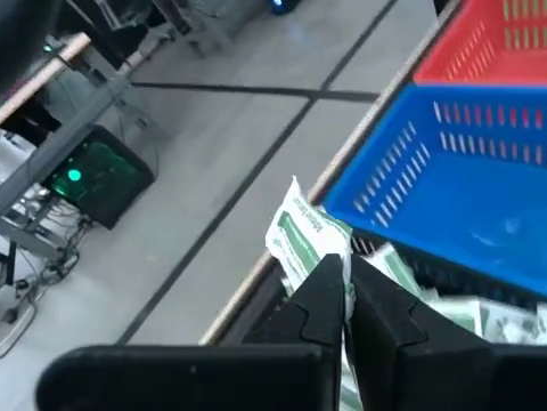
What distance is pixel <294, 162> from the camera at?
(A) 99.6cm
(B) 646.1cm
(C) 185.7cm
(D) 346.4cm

C

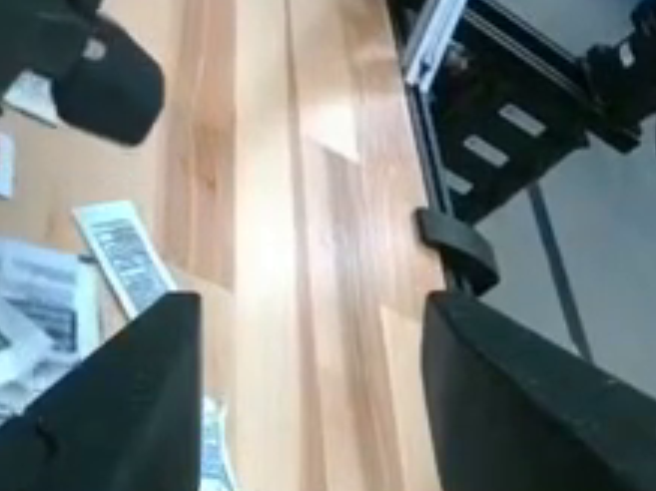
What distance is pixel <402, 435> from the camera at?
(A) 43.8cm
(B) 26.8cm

A

